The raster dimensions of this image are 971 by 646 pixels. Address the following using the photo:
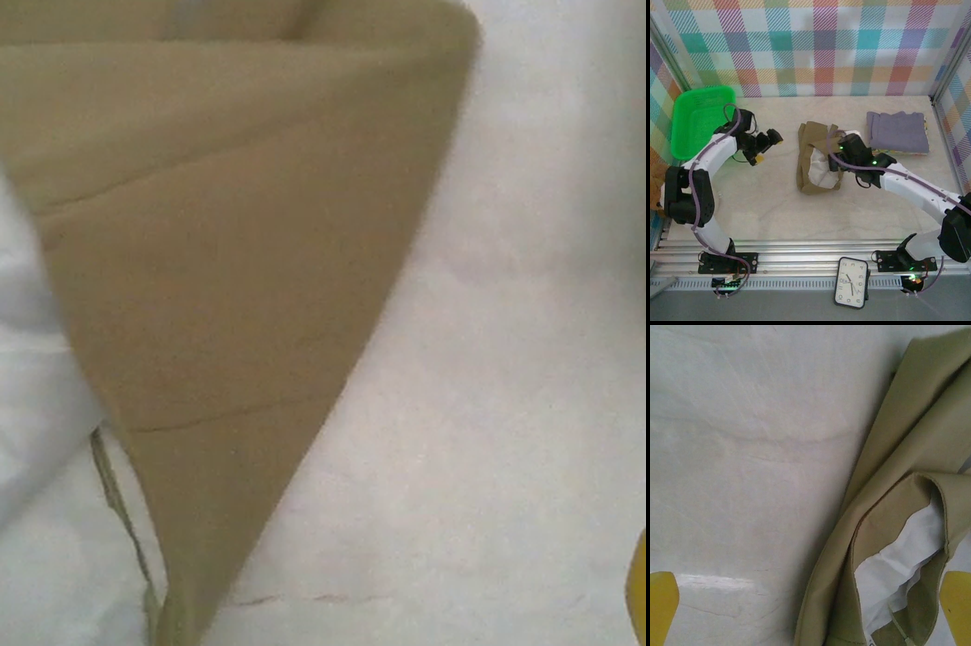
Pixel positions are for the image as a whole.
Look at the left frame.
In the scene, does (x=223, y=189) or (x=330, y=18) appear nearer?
(x=223, y=189)

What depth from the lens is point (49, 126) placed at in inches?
8.04

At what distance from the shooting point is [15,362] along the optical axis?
0.697 feet

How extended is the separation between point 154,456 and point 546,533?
0.138 m

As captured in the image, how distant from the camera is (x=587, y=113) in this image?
306 millimetres

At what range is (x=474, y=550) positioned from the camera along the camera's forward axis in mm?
253

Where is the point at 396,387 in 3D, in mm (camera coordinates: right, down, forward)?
(26, 23, 265)

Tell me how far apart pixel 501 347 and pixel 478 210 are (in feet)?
0.180

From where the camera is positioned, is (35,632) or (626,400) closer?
(35,632)

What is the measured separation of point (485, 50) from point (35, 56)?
185mm

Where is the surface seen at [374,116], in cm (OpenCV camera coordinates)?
(1.7, -6.9, 24.4)

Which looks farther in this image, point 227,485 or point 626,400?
point 626,400

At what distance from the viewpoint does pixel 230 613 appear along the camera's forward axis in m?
0.238

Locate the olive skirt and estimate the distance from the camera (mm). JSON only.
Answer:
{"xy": [226, 255], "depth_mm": 224}

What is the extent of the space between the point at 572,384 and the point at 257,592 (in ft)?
0.437

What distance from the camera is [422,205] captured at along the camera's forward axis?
10.43 inches

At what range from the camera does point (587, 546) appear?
0.845 ft

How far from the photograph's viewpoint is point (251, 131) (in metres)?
0.222
